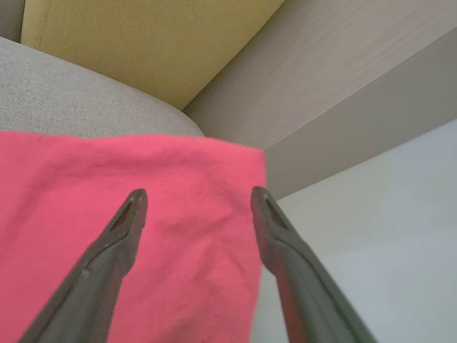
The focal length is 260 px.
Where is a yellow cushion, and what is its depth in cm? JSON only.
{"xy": [151, 23], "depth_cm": 35.0}
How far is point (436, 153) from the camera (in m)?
0.337
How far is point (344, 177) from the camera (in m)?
0.423
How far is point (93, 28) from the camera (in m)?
0.344
